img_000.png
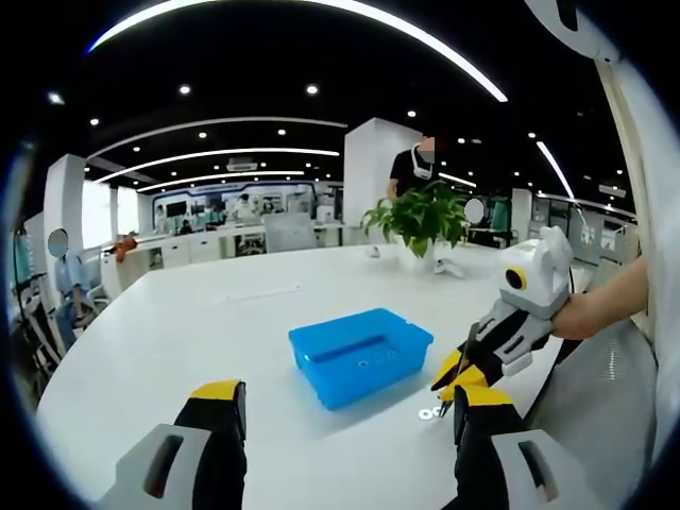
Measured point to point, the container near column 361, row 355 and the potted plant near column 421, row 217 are 0.51 m apart.
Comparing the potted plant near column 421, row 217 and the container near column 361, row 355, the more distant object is the potted plant.
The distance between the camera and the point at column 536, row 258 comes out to 0.15 m.
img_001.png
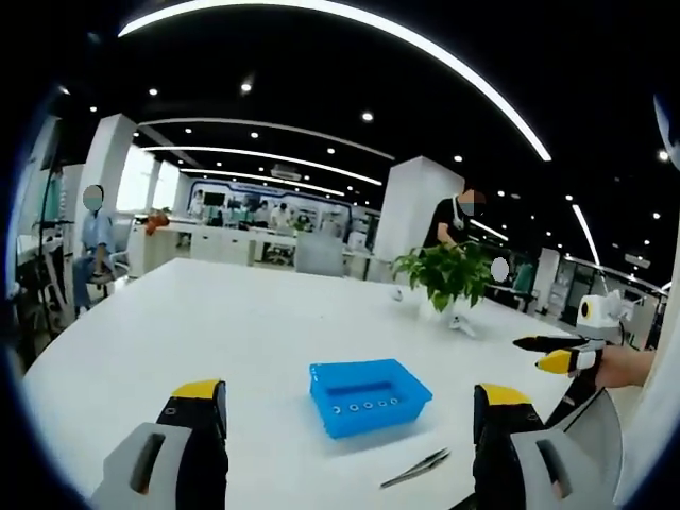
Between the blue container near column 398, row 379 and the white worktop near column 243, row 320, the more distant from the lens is the white worktop.
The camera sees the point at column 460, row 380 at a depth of 0.44 m.
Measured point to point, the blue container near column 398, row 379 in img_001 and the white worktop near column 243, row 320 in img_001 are 0.40 m apart.
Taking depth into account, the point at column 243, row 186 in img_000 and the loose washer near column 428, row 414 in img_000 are 5.53 m apart.
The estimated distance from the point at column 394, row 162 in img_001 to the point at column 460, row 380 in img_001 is 4.21 m.
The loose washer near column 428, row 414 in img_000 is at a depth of 0.21 m.
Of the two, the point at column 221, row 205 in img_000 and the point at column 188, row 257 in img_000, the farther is the point at column 221, row 205 in img_000.
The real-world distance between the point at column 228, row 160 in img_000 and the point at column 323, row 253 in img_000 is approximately 4.98 m.
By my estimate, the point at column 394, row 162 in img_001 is 3.85 m from the camera.
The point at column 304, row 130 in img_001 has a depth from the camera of 3.06 m.
